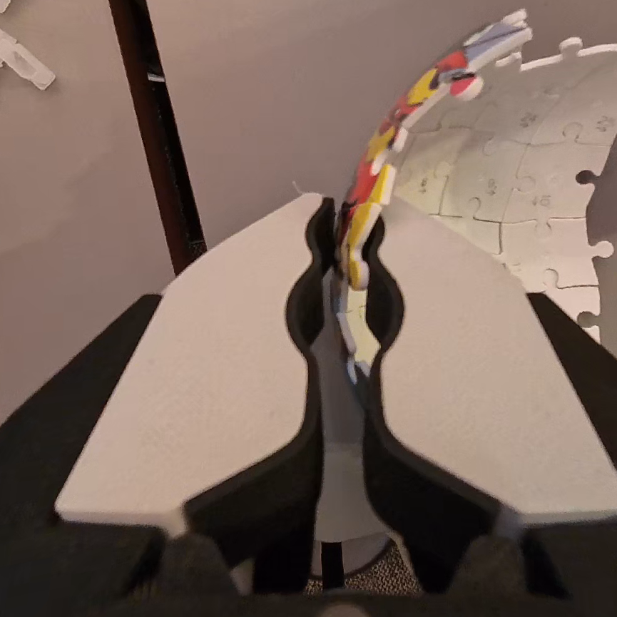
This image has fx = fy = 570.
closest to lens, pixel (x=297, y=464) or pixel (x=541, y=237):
Pixel (x=297, y=464).
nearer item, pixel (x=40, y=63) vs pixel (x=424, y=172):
Pixel (x=424, y=172).
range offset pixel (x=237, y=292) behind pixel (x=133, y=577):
0.033m.
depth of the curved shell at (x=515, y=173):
0.178m.
